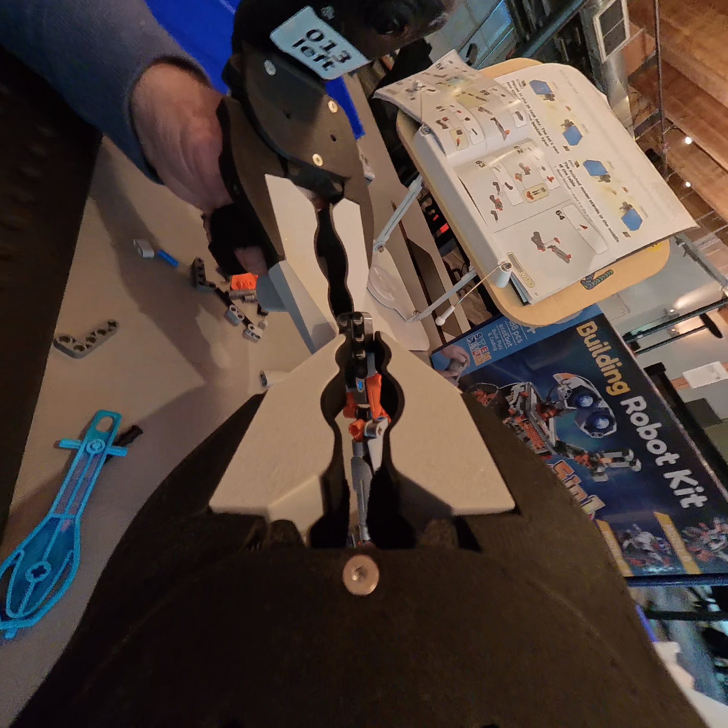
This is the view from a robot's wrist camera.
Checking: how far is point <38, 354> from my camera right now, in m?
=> 0.163
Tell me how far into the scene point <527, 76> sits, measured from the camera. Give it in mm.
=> 401
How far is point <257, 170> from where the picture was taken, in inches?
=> 5.5
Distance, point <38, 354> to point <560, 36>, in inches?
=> 304.6
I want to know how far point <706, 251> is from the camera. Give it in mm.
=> 4916
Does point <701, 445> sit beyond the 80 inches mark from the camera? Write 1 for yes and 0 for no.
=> 0
